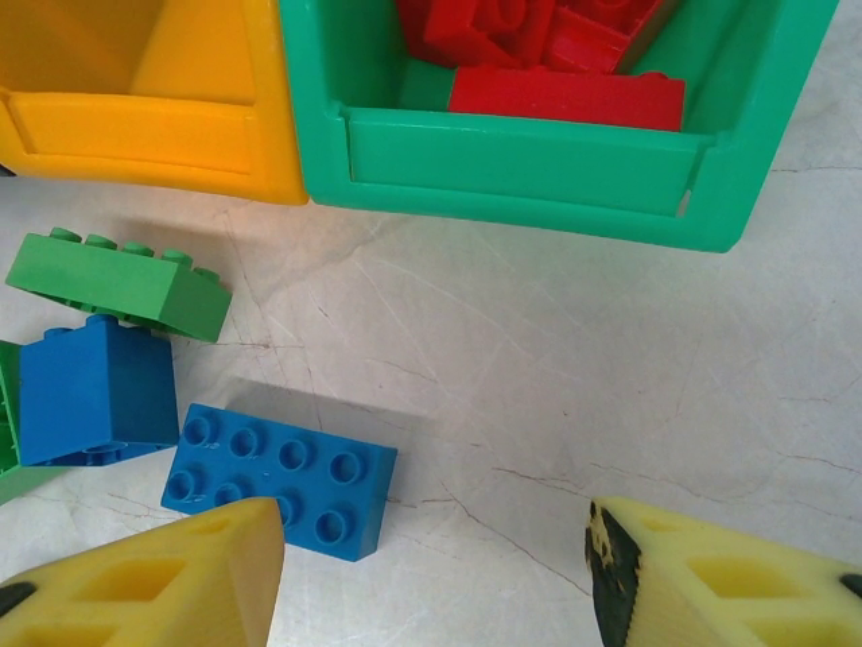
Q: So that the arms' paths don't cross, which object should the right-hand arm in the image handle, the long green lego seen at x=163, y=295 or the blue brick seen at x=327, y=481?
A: The blue brick
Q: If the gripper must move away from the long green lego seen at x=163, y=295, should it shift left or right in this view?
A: Right
